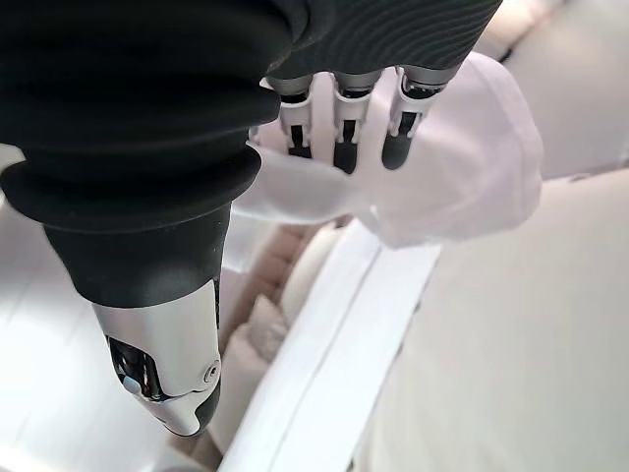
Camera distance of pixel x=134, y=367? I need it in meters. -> 0.073m.
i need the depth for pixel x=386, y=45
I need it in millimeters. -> 85mm.
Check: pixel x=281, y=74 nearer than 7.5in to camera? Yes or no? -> Yes.
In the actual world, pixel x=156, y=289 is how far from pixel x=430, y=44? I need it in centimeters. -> 9.5cm.
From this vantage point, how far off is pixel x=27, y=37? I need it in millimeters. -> 41mm.
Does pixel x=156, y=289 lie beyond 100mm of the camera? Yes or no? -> No.
